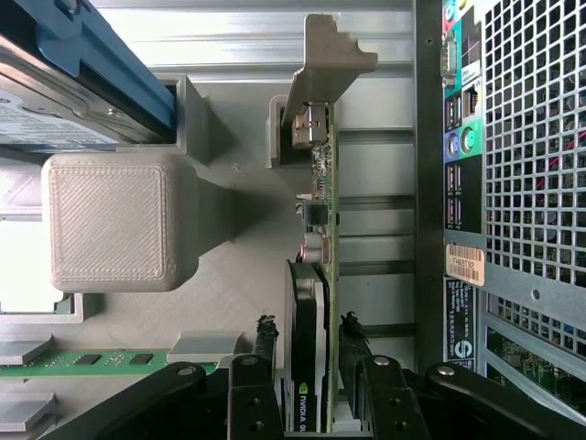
Depth estimate for point (454,218), please. Approximately 19.0 centimeters.
How much distance lies between point (255,284) and the gpu at pixel (318,214), point to point? I get 9.0 centimeters.
Depth to the gpu at pixel (318,214), please. It's roughly 14.0 centimeters from the lens.
Quick one: depth of point (487,81)? Roughly 15.8 centimeters.
quick check: point (146,175) or point (74,312) closer to cam? Point (146,175), I think.
